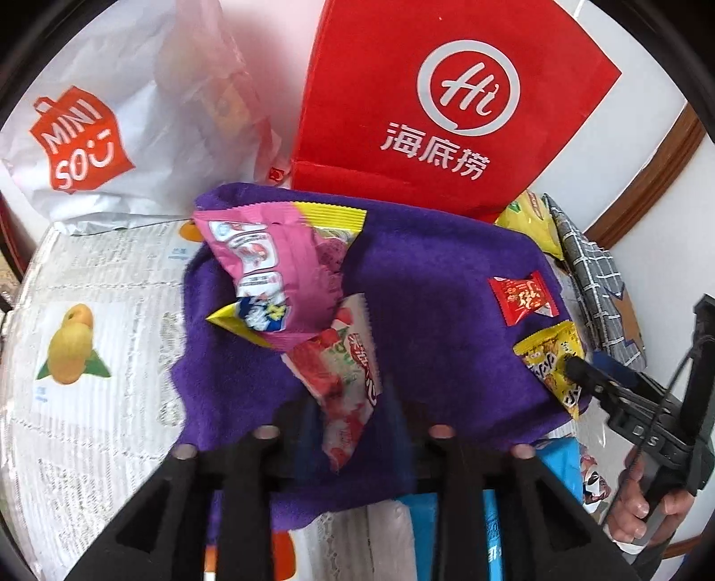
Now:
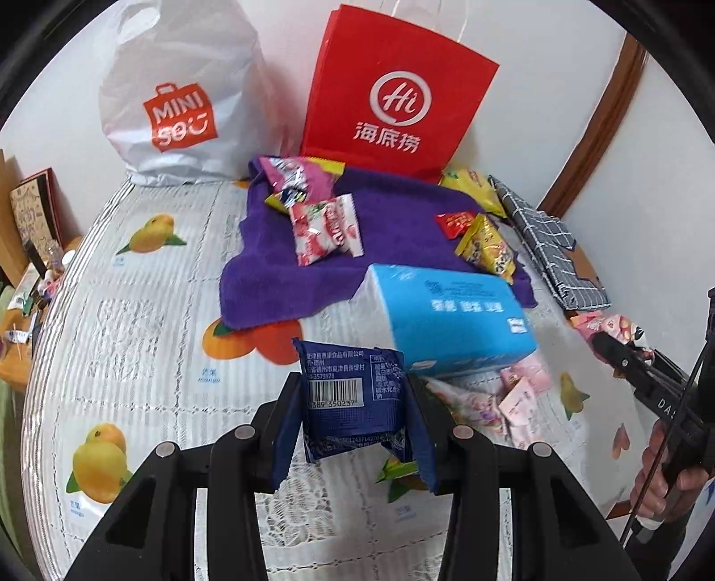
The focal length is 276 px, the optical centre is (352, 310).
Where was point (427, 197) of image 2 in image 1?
[481, 244]
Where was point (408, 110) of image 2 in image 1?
[480, 111]
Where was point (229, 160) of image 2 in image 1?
[163, 197]
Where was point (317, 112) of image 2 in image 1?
[316, 101]
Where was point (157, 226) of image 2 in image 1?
[74, 330]
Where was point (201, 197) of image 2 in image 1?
[130, 265]
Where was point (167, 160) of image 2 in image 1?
[81, 204]
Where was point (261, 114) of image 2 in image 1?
[207, 113]
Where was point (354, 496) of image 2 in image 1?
out of view
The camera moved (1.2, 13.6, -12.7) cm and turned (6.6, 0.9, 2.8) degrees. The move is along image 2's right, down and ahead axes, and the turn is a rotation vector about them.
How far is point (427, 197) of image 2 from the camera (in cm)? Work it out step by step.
Same point in image 1: (481, 244)
Lens distortion: too large to triangulate
Estimated depth ≈ 40.2 cm
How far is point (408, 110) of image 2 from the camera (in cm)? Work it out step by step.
Same point in image 1: (480, 111)
Lens distortion: too large to triangulate
Estimated depth ≈ 29.7 cm
